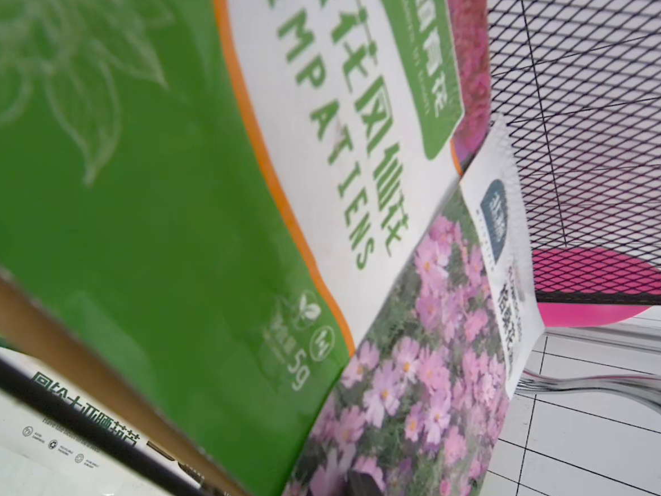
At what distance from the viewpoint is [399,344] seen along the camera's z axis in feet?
0.338

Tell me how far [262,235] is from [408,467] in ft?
0.275

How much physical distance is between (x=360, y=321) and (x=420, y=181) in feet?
0.132

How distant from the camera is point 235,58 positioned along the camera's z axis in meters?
0.055

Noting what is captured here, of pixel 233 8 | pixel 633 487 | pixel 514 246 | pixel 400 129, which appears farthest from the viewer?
pixel 633 487

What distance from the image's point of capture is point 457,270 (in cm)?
13.1

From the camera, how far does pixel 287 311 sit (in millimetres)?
68

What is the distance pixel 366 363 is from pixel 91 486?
0.202m

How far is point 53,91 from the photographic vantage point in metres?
0.039

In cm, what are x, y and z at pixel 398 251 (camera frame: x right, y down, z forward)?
(1.6, 0.1, 10.0)

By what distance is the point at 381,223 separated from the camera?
0.092 metres

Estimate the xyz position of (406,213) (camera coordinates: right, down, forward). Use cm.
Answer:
(1.8, -0.8, 10.2)

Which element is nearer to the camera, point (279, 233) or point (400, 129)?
point (279, 233)

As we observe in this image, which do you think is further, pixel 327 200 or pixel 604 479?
pixel 604 479

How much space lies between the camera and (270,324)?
6.5 centimetres

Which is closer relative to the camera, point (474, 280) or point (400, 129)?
point (400, 129)

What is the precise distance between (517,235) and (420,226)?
8.8 cm

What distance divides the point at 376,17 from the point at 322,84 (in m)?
0.022

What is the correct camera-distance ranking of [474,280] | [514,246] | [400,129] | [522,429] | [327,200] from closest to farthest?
[327,200] → [400,129] → [474,280] → [514,246] → [522,429]

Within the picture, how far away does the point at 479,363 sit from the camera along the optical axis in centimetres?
15.3

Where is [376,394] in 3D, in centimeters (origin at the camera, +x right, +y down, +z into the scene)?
(1.1, 3.4, 9.4)

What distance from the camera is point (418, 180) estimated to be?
10.5 centimetres

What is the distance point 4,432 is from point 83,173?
0.192m
